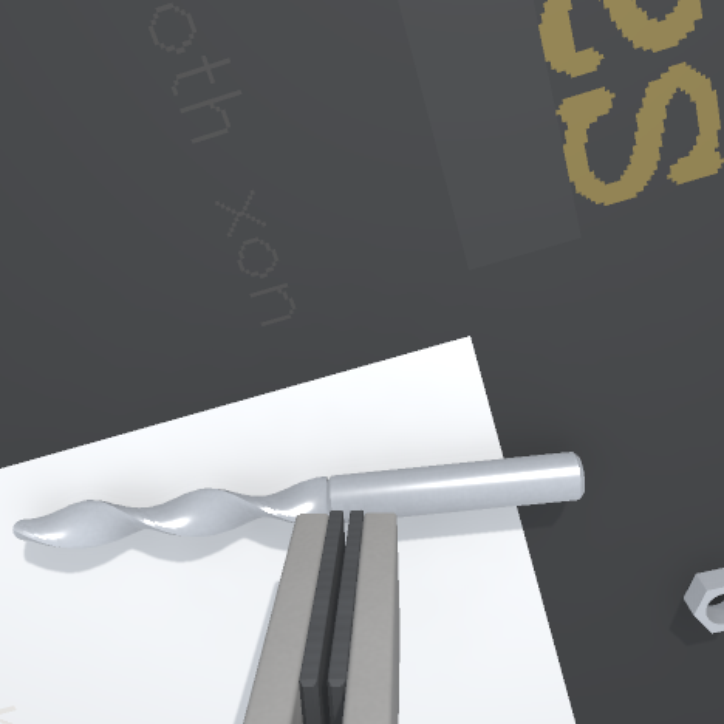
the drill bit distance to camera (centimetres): 11.8
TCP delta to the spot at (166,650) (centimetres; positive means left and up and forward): 3.6, -3.0, 1.5
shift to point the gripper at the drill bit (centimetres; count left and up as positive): 0.5, 0.6
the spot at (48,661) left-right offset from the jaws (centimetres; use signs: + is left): 5.8
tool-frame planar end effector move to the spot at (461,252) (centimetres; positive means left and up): -1.7, 4.5
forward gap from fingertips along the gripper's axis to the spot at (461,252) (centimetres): 1.8
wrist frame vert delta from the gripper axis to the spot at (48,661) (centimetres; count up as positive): -3.2
